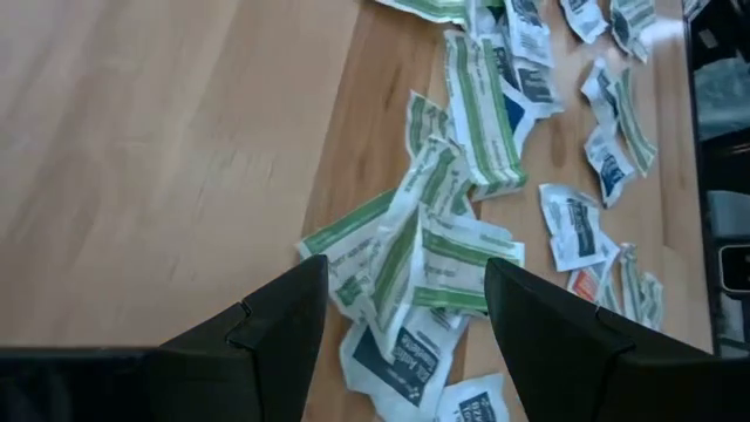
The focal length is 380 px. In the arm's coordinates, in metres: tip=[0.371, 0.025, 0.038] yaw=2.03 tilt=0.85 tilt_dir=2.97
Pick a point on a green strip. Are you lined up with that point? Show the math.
Green strip: pixel (332, 233)
Spot straight below the gripper: (356, 289)
Error right in the image ≈ -0.009 m
Error up in the image ≈ 0.020 m
Image right, in the arm's axes = (cos(yaw), sin(yaw)) = (cos(2.03), sin(2.03)) = (-0.443, 0.896)
Image up, in the arm's axes = (-sin(yaw), cos(yaw)) = (-0.896, -0.443)
Move = error right × image right + error up × image up = -0.009 × (-0.443, 0.896) + 0.020 × (-0.896, -0.443) = (-0.014, -0.017) m
Goal = tip + move = (0.371, 0.025) + (-0.014, -0.017) = (0.357, 0.008) m
Distance to move = √((-0.014)² + (-0.017)²) = 0.022 m
Lined up (within 0.02 m)? 0.022 ≥ 0.02, so no
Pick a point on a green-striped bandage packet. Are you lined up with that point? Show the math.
Green-striped bandage packet: pixel (472, 77)
Spot straight below the gripper: (356, 289)
Error right in the image ≈ 0.063 m
Error up in the image ≈ 0.109 m
Image right, in the arm's axes = (cos(yaw), sin(yaw)) = (cos(2.03), sin(2.03)) = (-0.443, 0.896)
Image up, in the arm's axes = (-sin(yaw), cos(yaw)) = (-0.896, -0.443)
Move = error right × image right + error up × image up = 0.063 × (-0.443, 0.896) + 0.109 × (-0.896, -0.443) = (-0.126, 0.008) m
Goal = tip + move = (0.371, 0.025) + (-0.126, 0.008) = (0.245, 0.033) m
Distance to move = √((-0.126)² + 0.008²) = 0.126 m
Lined up (within 0.02 m)? 0.126 ≥ 0.02, so no
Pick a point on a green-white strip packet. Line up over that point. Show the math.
Green-white strip packet: pixel (641, 148)
Spot straight below the gripper: (356, 289)
Error right in the image ≈ 0.271 m
Error up in the image ≈ 0.130 m
Image right, in the arm's axes = (cos(yaw), sin(yaw)) = (cos(2.03), sin(2.03)) = (-0.443, 0.896)
Image up, in the arm's axes = (-sin(yaw), cos(yaw)) = (-0.896, -0.443)
Move = error right × image right + error up × image up = 0.271 × (-0.443, 0.896) + 0.130 × (-0.896, -0.443) = (-0.237, 0.185) m
Goal = tip + move = (0.371, 0.025) + (-0.237, 0.185) = (0.134, 0.210) m
Distance to move = √((-0.237)² + 0.185²) = 0.301 m
Lined up before the move (within 0.02 m)? 0.301 ≥ 0.02, so no
